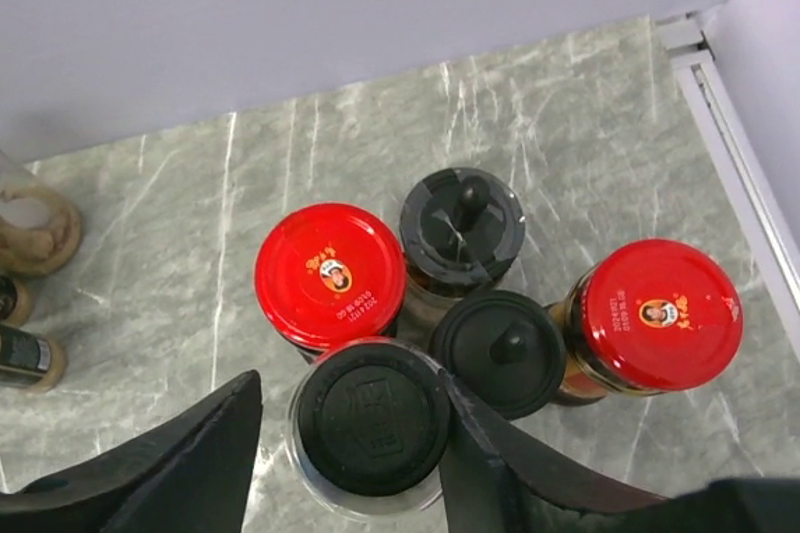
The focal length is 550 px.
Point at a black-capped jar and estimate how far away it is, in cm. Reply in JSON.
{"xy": [462, 216], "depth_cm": 24.7}
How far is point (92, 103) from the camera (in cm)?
36.5
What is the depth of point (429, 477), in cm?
11.4
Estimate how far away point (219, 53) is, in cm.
35.1
